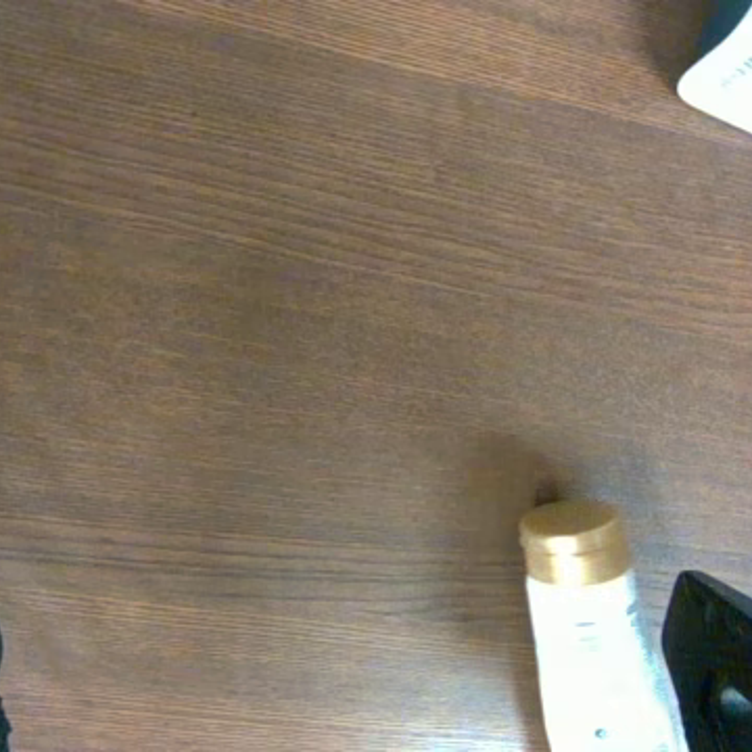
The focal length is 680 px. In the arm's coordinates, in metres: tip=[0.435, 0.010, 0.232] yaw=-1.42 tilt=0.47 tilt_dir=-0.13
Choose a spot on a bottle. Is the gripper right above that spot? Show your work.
Bottle: at (611, 702)
Where the gripper would land: (261, 443)
Gap right in the picture: about 0.178 m
Gap up in the picture: about -0.131 m
Picture right, in the arm's axes = (cos(yaw), sin(yaw)) = (cos(-1.42), sin(-1.42)) = (0.150, -0.989)
Picture up, in the arm's axes = (-sin(yaw), cos(yaw)) = (0.989, 0.150)
Move = gap right * picture right + gap up * picture up = 0.178 * (0.150, -0.989) + (-0.131) * (0.989, 0.150) = (-0.103, -0.196) m
Goal = tip + move = (0.435, 0.010) + (-0.103, -0.196) = (0.332, -0.186) m
Distance to move = sqrt((-0.103)^2 + (-0.196)^2) = 0.221 m
Lined up (within 0.02 m)? 0.221 >= 0.02, so no
